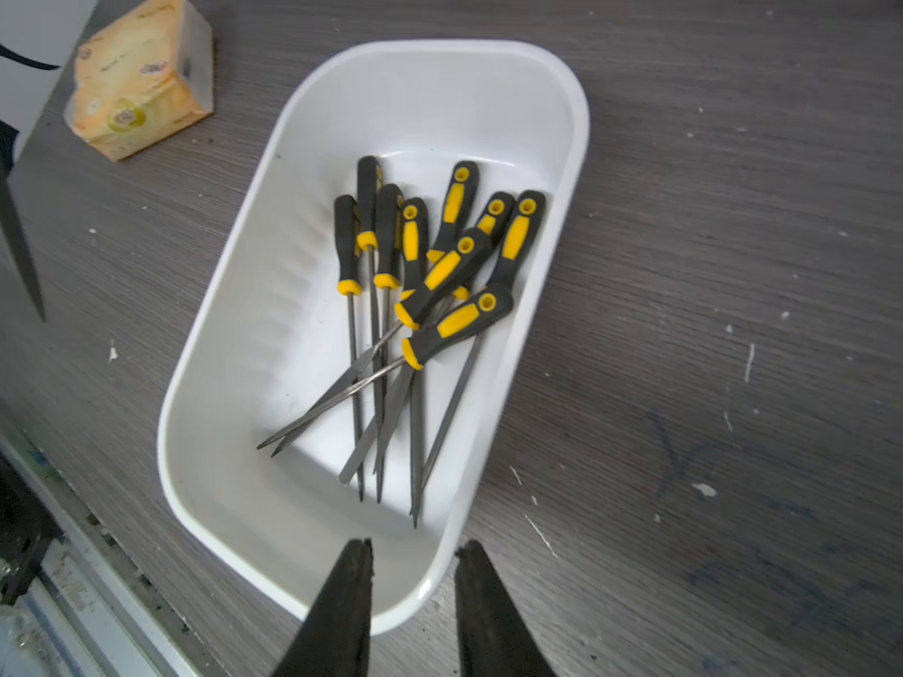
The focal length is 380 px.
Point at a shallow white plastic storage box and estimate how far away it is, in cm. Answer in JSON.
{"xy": [426, 104], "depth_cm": 21.2}
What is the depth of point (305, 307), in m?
0.245
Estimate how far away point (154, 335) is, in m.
0.312
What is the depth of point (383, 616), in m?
0.135
